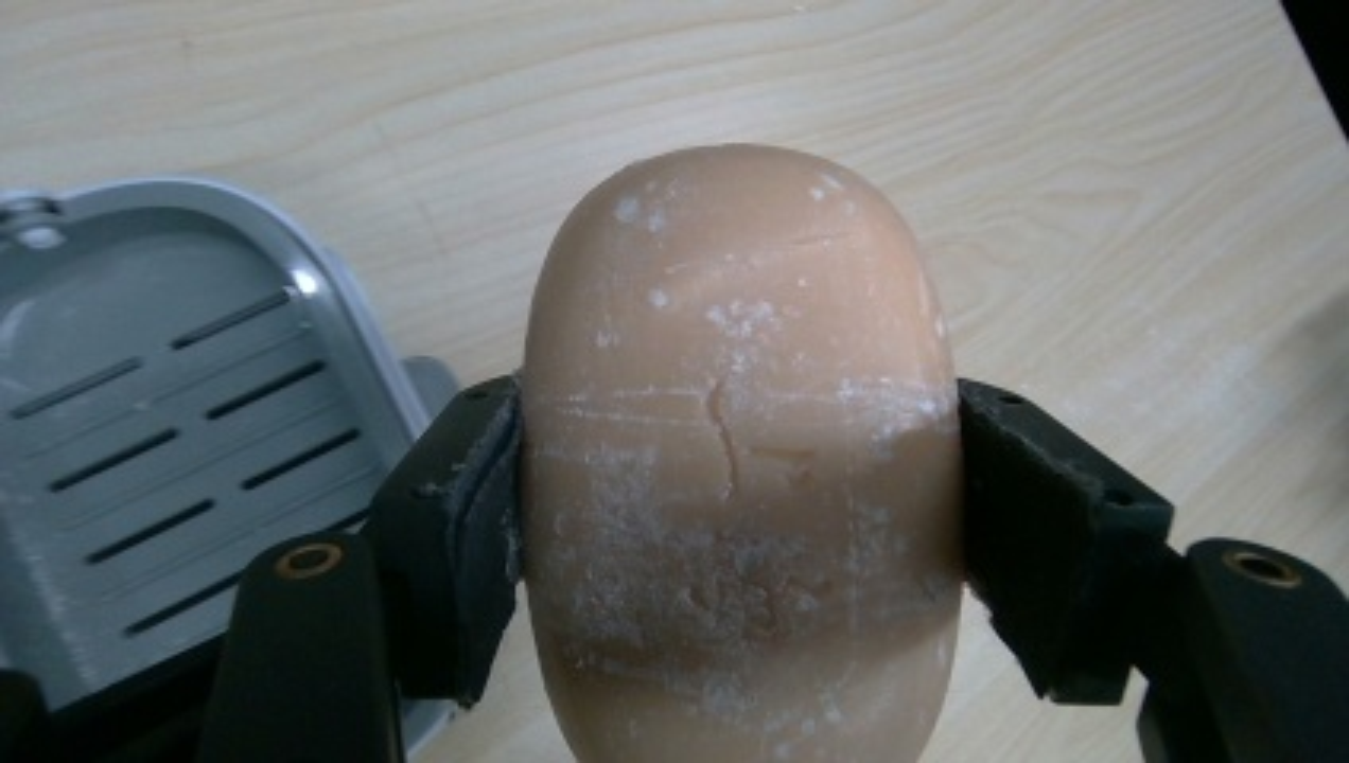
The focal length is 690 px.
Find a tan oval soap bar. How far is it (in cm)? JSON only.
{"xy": [742, 433], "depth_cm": 7.8}
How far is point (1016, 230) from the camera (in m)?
0.296
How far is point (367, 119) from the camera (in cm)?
20.0
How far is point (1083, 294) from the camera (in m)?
0.305
